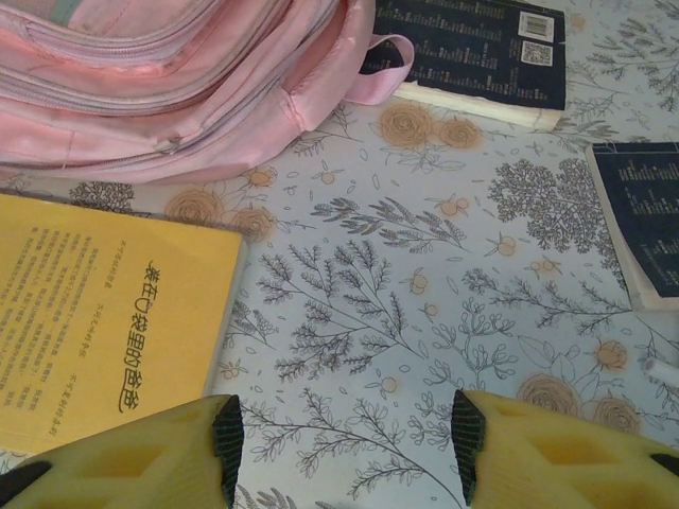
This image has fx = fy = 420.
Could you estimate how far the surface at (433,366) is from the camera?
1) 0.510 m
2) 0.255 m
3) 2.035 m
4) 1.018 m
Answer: 2)
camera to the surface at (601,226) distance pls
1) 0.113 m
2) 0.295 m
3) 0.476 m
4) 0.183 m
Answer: 2)
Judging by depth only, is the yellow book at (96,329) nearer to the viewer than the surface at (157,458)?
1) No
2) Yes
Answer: 1)
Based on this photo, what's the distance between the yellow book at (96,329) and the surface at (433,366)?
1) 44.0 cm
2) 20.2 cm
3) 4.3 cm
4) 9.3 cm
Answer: 2)
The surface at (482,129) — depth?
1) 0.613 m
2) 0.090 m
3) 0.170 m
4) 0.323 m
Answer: 4)
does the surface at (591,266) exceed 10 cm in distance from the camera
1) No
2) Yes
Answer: 2)
